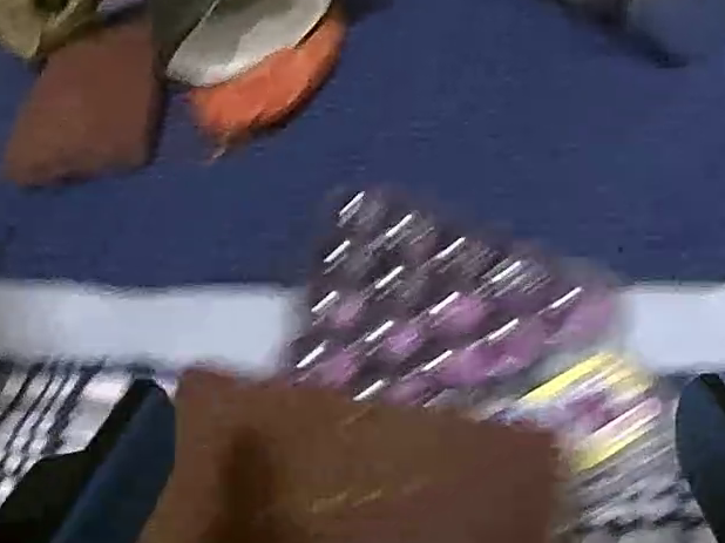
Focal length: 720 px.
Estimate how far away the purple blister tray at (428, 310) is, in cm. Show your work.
Real size: about 6.7 cm
Opposite edges: (313, 277), (568, 352)
Size in the image = sqrt((568 - 313)^2 + (352 - 277)^2) = 266 px
Depth = focal length * real size / size in the image = 720 * 6.7 / 266 = 18.1 cm
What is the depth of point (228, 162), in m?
0.235
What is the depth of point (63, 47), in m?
0.283
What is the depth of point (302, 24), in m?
0.274
